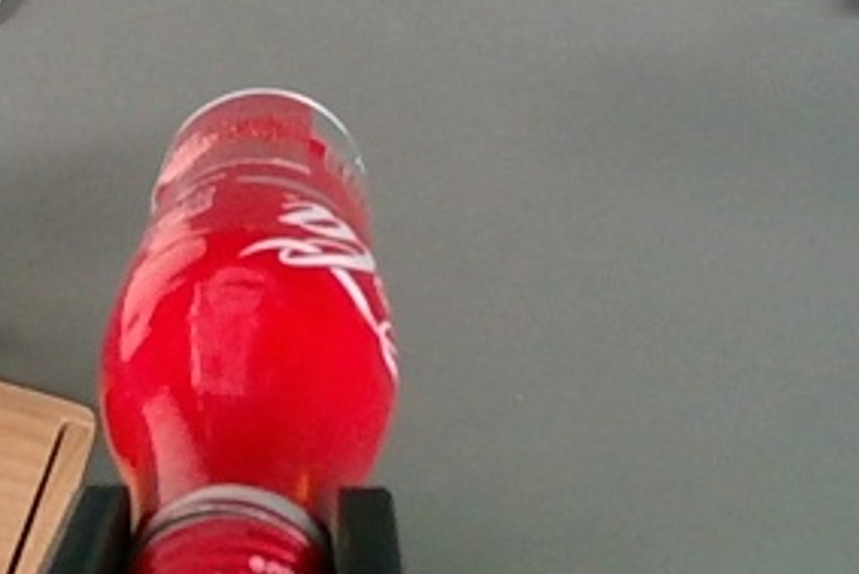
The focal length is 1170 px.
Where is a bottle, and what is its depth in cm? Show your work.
Pixel: (247, 356)
Edges: (107, 437), (380, 437)
Apparent size = 380 - 107 = 273 px
Actual size: about 4.3 cm
Depth = focal length * actual size / apparent size = 1170 * 4.3 / 273 = 18.4 cm
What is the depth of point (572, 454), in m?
0.619
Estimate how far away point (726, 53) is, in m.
0.551
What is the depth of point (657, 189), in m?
0.572
